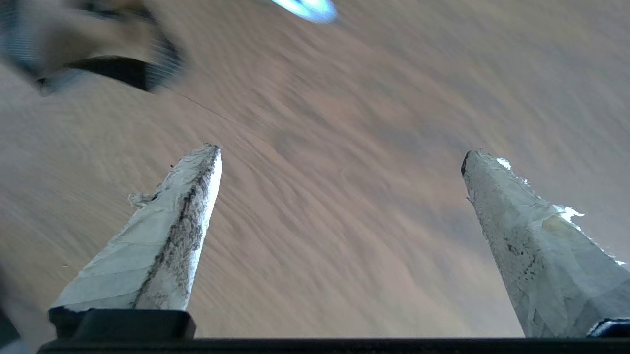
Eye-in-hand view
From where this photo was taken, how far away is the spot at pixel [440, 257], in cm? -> 26.9 cm
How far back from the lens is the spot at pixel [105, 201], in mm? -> 352 mm
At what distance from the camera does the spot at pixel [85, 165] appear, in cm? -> 34.4 cm
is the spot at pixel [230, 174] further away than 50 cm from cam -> no
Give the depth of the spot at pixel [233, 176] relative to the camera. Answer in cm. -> 29.9 cm
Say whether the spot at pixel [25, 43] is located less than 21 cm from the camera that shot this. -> no
